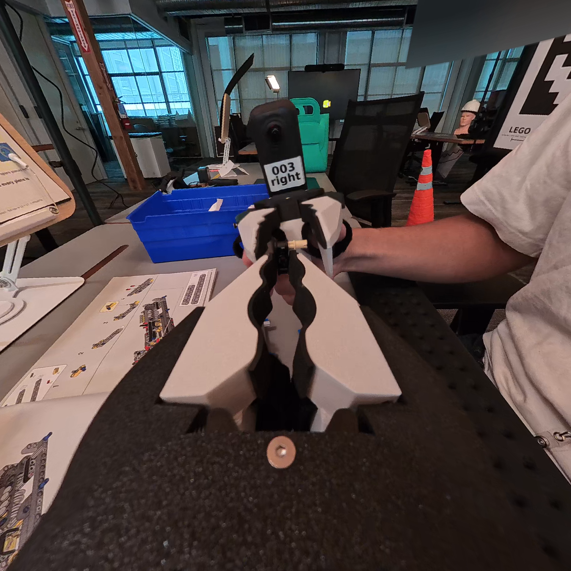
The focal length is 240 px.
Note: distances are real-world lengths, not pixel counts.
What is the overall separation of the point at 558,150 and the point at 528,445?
0.943 feet

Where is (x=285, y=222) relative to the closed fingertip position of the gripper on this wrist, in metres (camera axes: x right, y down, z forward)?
(0.000, -0.047, 0.081)

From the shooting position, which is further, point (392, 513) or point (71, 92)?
point (71, 92)

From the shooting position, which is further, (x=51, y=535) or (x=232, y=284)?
(x=232, y=284)

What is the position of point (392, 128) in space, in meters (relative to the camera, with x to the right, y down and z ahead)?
(0.487, -0.718, 1.092)

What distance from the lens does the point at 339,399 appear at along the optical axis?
6.6cm

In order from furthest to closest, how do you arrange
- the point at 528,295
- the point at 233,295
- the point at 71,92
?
1. the point at 71,92
2. the point at 528,295
3. the point at 233,295

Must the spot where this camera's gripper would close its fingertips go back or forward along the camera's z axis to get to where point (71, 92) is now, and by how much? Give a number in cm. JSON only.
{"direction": "forward", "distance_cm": 404.0}

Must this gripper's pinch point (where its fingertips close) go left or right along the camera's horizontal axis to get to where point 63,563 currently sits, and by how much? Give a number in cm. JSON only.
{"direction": "left", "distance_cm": 3.4}

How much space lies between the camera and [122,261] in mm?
515

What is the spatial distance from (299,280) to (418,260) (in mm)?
270

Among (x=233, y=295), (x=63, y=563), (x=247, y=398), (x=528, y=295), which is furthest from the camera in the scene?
(x=528, y=295)

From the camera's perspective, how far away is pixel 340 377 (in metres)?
0.07

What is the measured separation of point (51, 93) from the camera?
3839mm

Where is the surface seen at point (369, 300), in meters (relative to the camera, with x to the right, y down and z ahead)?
(0.122, 0.022, 0.348)

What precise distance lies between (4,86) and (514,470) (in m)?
5.75

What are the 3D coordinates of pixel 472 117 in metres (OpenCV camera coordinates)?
(2.331, -2.086, 2.982)

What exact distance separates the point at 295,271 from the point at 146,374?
79 millimetres

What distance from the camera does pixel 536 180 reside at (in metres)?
0.26

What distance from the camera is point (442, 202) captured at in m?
3.05

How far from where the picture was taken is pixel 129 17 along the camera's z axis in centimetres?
400.4

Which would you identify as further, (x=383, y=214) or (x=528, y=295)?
(x=383, y=214)

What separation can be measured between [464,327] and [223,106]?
145.2 centimetres

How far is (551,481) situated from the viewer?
0.17 meters

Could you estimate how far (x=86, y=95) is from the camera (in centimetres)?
455.3

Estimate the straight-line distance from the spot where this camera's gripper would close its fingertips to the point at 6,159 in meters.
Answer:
0.49

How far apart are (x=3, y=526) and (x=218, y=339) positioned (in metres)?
0.25
